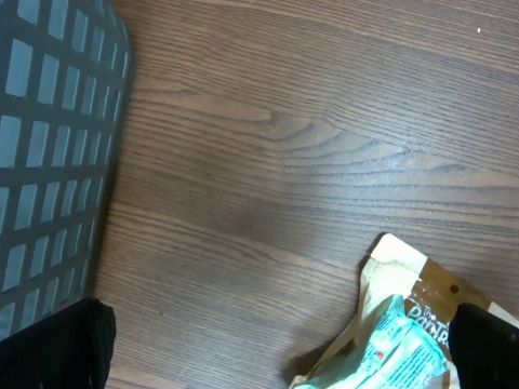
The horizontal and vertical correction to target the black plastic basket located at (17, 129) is 134 millimetres left and 24 millimetres up.
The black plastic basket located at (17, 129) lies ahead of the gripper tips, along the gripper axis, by 105 millimetres.
